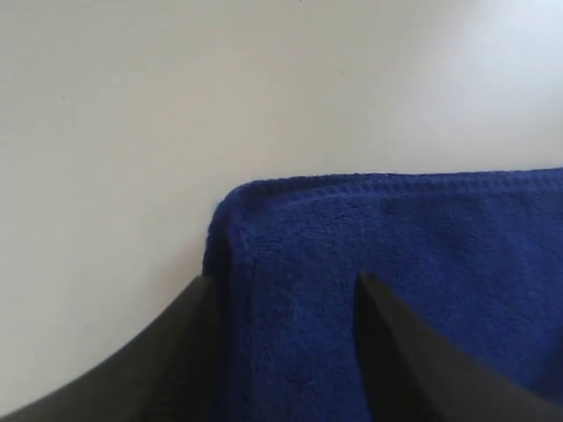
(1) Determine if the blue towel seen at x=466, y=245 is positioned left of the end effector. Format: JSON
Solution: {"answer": false}
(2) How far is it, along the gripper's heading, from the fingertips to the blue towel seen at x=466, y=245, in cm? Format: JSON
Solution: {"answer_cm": 4.6}
